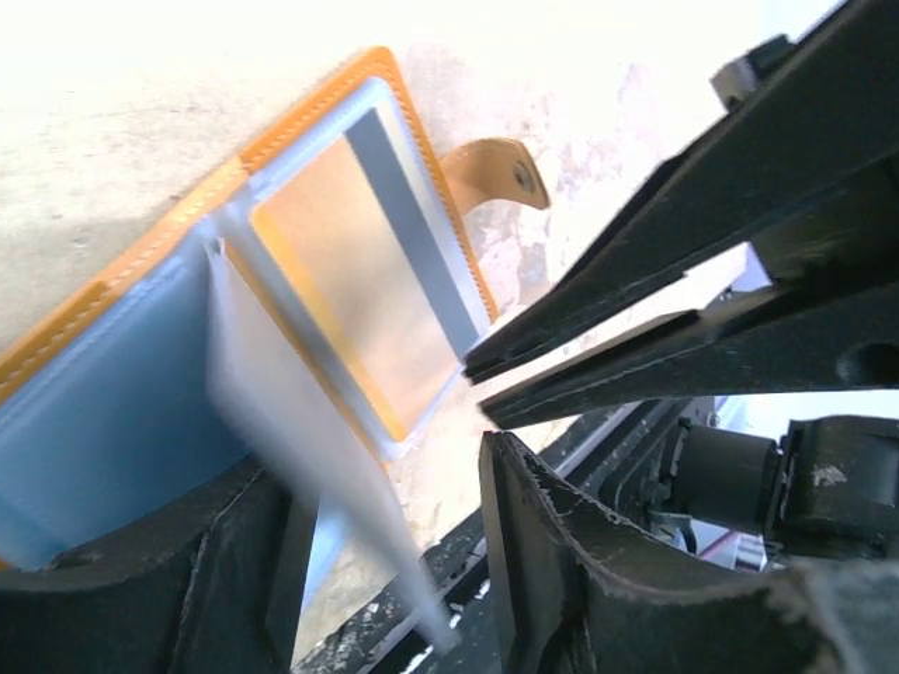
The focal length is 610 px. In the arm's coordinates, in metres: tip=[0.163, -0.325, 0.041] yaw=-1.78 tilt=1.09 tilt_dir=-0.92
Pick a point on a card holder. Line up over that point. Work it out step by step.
Card holder: at (82, 431)
Where the gripper would land: (334, 424)
Error right in the picture: about -0.062 m
Error up in the picture: about 0.009 m
Picture right, in the arm's axes = (cos(yaw), sin(yaw)) = (cos(-1.78), sin(-1.78)) = (-0.208, -0.978)
Picture up, in the arm's axes = (-sin(yaw), cos(yaw)) = (0.978, -0.208)
Move = error right * picture right + error up * picture up = -0.062 * (-0.208, -0.978) + 0.009 * (0.978, -0.208) = (0.022, 0.059) m
New position = tip + move = (0.163, -0.325) + (0.022, 0.059) = (0.185, -0.266) m
Distance to move = sqrt(0.022^2 + 0.059^2) = 0.063 m
Already lined up (within 0.02 m)? 0.063 >= 0.02, so no
